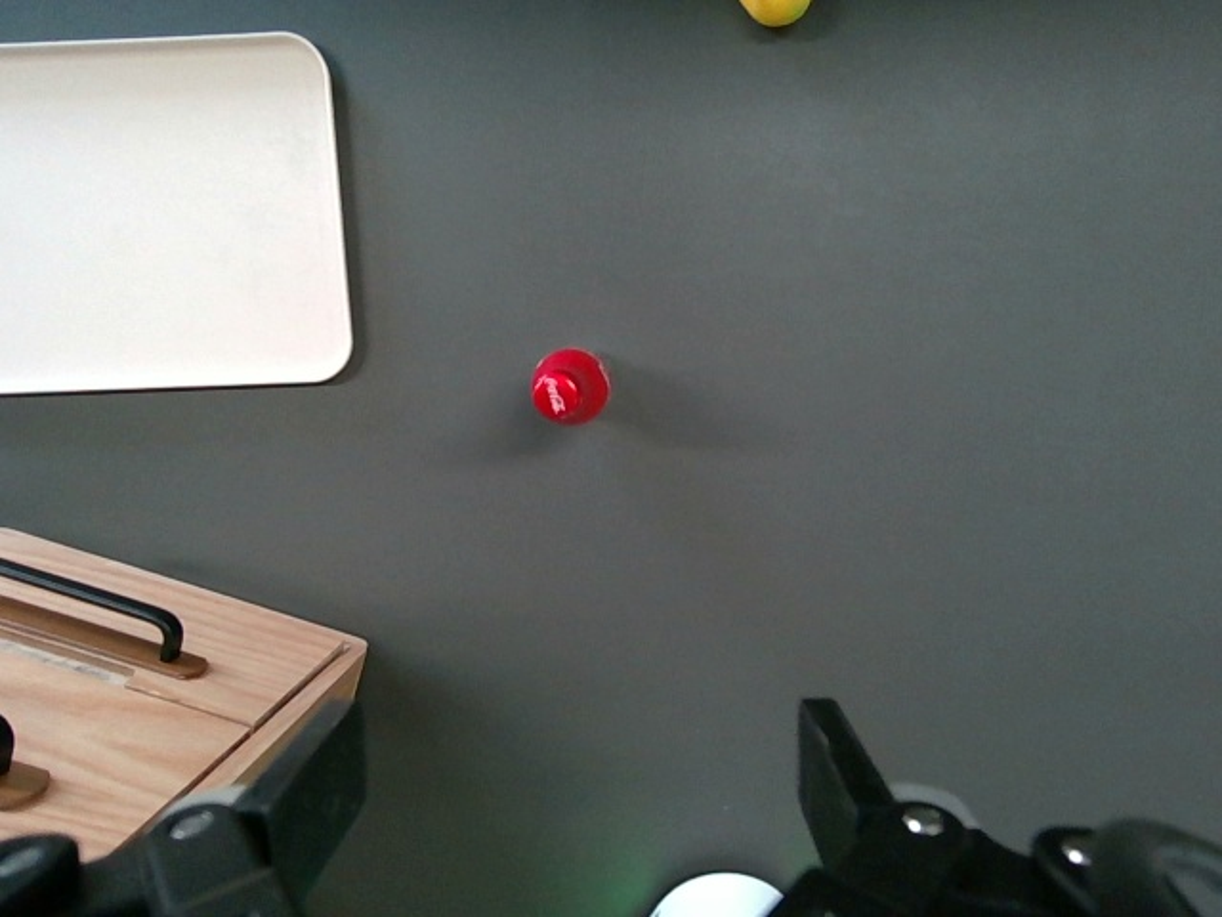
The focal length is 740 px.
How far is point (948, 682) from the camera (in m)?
0.611
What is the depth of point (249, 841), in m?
0.104
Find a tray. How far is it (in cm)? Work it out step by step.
Location: (172, 220)
Endpoints: (163, 39), (176, 386)
Size in the image = sqrt((176 - 163)**2 + (386 - 39)**2) = 347 px
Actual size ~ 26.3 cm
Distance from the camera = focal length * actual size / size in the image = 740 * 26.3 / 347 = 56.1 cm
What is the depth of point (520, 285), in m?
0.574
